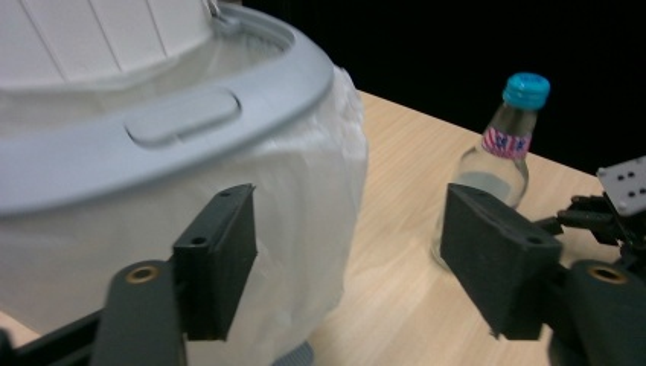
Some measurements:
As a diptych made by cutting this image in two, which panel omits the lid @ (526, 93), right or left? -> left
To reach the bottle @ (492, 171) from the image centre, should the gripper move towards or away from the image's left edge? -> away from
If you spun the picture half a turn, which of the bottle @ (492, 171) or the lid would sit lower in the frame? -> the lid
